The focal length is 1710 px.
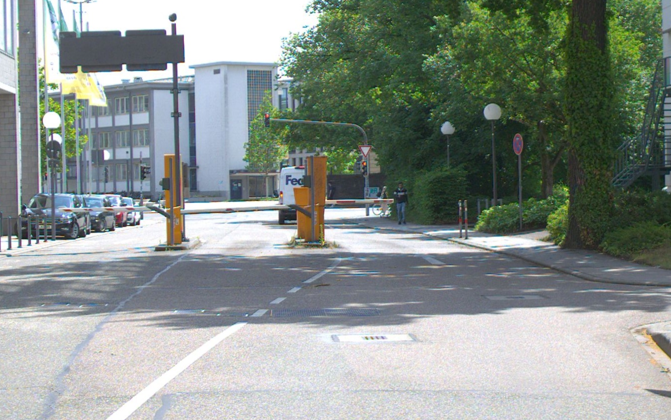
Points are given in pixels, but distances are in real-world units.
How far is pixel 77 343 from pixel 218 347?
1487 millimetres

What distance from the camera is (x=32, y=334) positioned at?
699 inches

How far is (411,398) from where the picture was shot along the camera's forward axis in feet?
39.6

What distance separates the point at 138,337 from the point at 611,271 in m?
12.6

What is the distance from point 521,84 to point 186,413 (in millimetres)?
44930

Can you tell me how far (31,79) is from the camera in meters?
58.3

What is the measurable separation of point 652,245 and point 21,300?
13.1m

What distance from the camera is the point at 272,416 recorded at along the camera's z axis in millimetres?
11140

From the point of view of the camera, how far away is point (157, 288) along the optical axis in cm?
2486

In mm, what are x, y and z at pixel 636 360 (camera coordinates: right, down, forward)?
(2615, 1299, 14863)

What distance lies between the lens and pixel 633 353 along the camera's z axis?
15.3 metres

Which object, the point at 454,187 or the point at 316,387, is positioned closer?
the point at 316,387

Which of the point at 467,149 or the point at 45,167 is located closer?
the point at 45,167

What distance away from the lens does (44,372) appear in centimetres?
1381

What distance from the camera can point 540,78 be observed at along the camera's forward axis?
56487mm

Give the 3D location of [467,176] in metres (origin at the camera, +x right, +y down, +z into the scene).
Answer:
(5.04, -1.27, 65.43)

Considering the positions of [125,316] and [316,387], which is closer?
[316,387]

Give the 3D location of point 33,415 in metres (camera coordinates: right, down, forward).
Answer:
(-1.98, 1.34, 11.22)

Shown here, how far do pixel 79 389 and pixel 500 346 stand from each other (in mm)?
4924

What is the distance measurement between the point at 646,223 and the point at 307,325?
16.7 m

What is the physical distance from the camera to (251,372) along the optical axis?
1387 centimetres

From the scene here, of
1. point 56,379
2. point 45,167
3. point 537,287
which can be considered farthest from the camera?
point 45,167

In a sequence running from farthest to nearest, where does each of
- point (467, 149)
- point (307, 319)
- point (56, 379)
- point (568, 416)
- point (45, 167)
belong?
point (467, 149)
point (45, 167)
point (307, 319)
point (56, 379)
point (568, 416)
